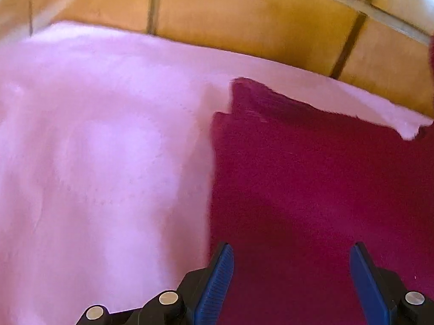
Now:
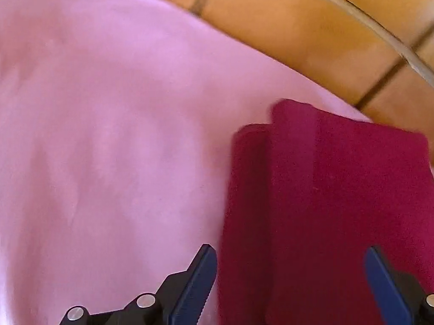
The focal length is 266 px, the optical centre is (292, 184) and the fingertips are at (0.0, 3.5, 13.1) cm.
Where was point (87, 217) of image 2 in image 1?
[52, 218]
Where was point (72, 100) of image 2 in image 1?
[39, 129]
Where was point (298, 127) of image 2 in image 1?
[257, 108]
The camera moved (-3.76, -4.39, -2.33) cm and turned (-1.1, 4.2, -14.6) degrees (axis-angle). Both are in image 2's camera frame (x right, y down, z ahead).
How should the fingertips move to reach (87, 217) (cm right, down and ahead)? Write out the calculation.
In image 1: (52, 218)
Lens distortion: too large to triangulate
Estimated depth ≈ 14.2 cm
Right of the camera ≈ -14.2 cm
Down from the camera ≈ 2.3 cm
From the fingertips = (right, down, depth) - fingertips = (-14.2, 2.3, 14.2) - (0.0, 3.5, 13.1) = (-14.2, -1.2, 1.1) cm
Would closing now pinch that exact spot? no
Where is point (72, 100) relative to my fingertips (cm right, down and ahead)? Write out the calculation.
In image 1: (39, 129)
Lens distortion: too large to triangulate
Estimated depth ≈ 16.9 cm
Right of the camera ≈ -19.9 cm
Down from the camera ≈ -7.6 cm
From the fingertips = (right, down, depth) - fingertips = (-19.9, -7.6, 16.9) - (0.0, 3.5, 13.1) = (-19.9, -11.1, 3.8) cm
Would closing now pinch that exact spot? no
